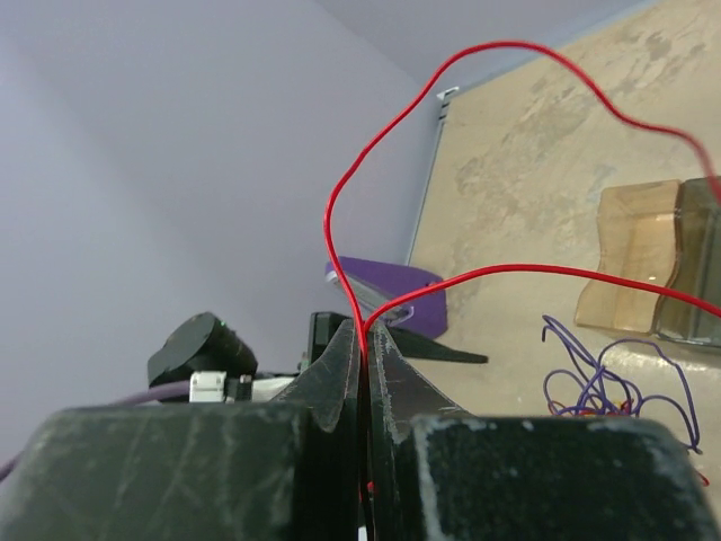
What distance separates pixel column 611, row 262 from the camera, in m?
Around 0.526 m.
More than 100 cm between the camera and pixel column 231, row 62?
No.
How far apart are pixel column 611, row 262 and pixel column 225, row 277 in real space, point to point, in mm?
Around 553 mm.
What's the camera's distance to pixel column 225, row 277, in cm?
Around 71.3 cm.
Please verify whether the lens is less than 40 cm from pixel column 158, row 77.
No.
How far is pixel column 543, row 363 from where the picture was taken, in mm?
Around 559 mm.
